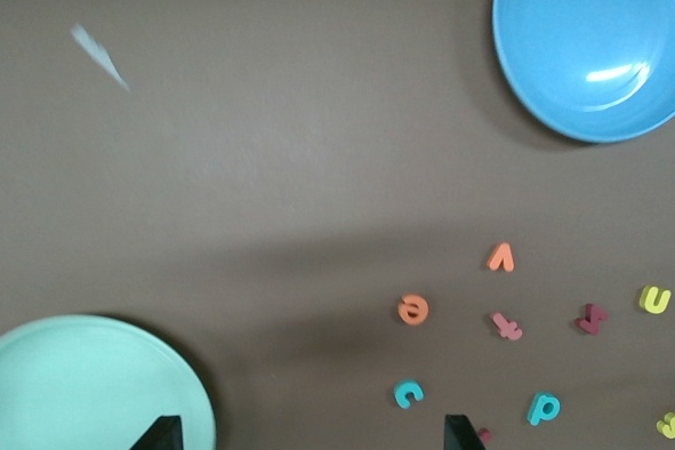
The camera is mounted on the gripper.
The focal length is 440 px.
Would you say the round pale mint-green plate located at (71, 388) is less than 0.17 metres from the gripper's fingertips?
no

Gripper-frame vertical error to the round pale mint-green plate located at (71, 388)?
0.065 metres down

